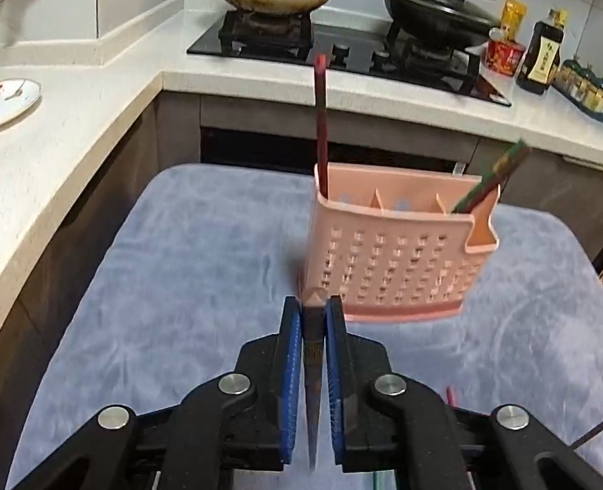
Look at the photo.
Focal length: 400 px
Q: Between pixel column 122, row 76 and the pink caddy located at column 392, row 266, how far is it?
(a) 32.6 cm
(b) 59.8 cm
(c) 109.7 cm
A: b
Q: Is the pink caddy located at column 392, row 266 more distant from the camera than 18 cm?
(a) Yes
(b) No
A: a
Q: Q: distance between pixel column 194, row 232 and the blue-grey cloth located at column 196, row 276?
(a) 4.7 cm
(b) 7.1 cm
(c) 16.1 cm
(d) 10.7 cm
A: b
